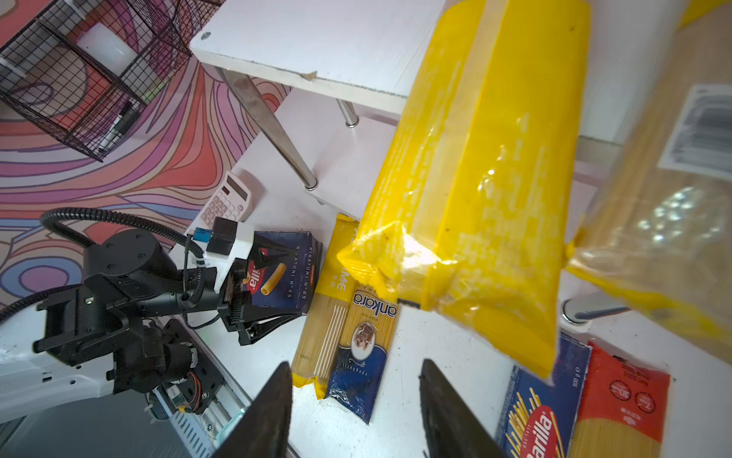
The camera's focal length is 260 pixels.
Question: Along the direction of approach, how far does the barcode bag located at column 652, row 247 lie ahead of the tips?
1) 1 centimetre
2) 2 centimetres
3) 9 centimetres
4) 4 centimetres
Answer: 1

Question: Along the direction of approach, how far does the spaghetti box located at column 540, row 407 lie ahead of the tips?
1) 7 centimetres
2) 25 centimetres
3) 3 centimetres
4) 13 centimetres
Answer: 4

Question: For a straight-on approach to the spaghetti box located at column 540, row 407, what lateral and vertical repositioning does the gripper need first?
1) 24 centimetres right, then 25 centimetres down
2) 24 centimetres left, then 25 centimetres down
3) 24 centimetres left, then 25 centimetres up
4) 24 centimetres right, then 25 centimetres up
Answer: 1

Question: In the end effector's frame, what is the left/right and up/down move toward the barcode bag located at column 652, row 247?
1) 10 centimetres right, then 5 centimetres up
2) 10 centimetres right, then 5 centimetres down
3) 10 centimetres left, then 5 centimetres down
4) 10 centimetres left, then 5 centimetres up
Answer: 1

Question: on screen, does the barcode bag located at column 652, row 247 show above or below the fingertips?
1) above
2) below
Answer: 1

